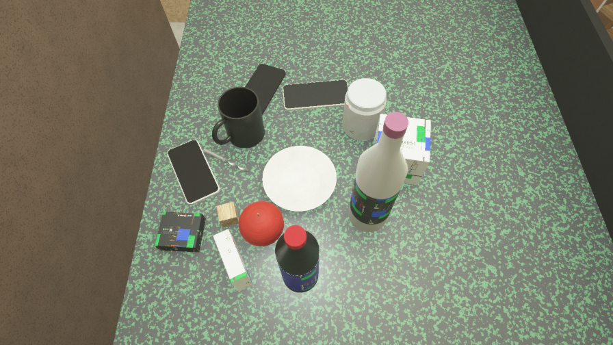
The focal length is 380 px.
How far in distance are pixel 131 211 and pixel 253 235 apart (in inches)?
28.02

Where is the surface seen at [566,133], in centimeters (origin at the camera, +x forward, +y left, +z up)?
(82.3, -56.4, 8.5)

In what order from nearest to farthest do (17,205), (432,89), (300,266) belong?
(300,266) < (17,205) < (432,89)

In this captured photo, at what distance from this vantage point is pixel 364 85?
75.2 centimetres

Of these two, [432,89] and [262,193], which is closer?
[262,193]

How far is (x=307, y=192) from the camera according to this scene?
762 millimetres

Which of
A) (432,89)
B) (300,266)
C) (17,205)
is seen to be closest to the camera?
(300,266)

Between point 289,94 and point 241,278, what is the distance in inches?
17.57

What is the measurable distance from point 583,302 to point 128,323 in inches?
30.99

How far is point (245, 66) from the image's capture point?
0.937m

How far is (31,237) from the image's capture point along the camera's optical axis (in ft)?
2.543

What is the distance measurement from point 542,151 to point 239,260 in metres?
0.663

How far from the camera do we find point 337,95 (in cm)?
87.6

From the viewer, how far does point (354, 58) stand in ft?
3.092

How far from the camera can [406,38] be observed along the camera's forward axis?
0.972 metres

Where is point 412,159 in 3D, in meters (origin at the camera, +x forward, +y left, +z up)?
(0.691, -0.194, 0.024)

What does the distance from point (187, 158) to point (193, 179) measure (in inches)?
2.12

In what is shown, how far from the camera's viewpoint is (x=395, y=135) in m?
0.479

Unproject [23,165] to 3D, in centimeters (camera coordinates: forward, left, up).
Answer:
(75.7, 56.5, 1.3)

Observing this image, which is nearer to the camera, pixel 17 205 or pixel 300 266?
pixel 300 266

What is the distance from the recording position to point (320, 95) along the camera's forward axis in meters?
0.877

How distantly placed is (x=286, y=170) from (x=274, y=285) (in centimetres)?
23.4
